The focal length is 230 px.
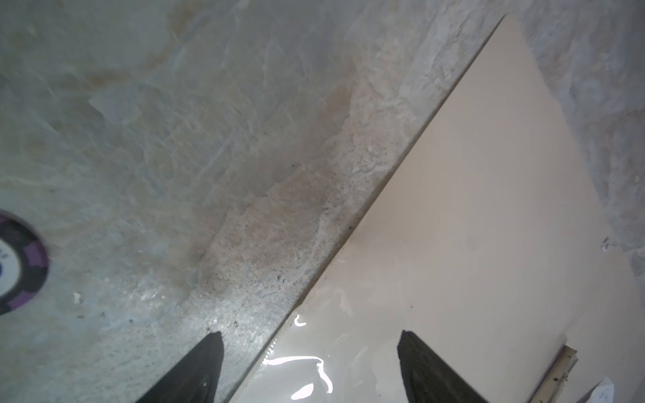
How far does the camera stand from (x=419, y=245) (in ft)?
0.494

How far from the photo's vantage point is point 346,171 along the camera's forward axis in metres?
0.124

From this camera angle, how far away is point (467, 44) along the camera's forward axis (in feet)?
0.438

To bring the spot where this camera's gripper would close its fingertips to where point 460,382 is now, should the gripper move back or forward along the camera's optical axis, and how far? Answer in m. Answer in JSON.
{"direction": "back", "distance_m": 0.029}

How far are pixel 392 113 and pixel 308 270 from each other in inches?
3.76

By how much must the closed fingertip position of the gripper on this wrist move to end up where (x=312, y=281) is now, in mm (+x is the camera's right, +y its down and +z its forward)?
(1, -14, 37)

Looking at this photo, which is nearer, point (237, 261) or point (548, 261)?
point (237, 261)

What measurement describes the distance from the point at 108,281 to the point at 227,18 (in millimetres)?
116

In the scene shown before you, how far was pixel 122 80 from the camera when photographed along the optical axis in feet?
0.285

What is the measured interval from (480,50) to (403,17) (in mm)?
58

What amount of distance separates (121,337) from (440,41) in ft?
0.712

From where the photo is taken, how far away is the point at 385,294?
0.149 meters

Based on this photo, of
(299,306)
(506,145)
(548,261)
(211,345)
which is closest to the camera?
(211,345)

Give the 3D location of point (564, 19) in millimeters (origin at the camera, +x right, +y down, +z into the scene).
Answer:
(173, -125, 155)

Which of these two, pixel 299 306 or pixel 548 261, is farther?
pixel 548 261

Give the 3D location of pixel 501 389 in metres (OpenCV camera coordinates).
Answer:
(0.179, 0.155, 0.211)

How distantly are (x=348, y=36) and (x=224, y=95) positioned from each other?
6.7cm

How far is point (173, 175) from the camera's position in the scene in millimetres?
98

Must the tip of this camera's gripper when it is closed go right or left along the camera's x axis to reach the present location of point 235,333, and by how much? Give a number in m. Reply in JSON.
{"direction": "left", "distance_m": 0.040}

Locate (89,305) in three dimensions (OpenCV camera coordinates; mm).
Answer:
(-96, 37, 96)

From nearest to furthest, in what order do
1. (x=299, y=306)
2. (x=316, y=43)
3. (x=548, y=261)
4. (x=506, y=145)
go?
(x=316, y=43) → (x=299, y=306) → (x=506, y=145) → (x=548, y=261)

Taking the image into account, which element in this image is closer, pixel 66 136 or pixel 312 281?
pixel 66 136

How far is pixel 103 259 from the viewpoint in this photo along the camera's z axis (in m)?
0.095

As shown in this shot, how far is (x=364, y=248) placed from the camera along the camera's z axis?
138 millimetres

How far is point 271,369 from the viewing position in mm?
130

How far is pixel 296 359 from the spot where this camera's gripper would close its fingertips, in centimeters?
5.2

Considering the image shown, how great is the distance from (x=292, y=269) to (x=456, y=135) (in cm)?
12.9
